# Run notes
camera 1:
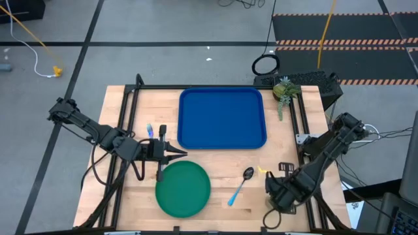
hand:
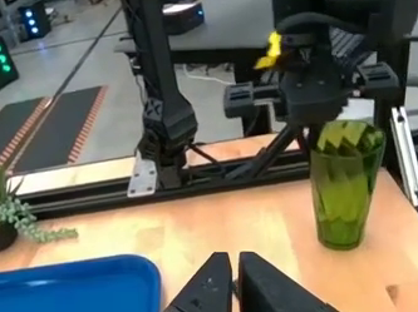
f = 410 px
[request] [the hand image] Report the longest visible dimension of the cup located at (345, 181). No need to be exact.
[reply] 7 inches
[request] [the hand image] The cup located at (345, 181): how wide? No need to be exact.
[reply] 3 inches
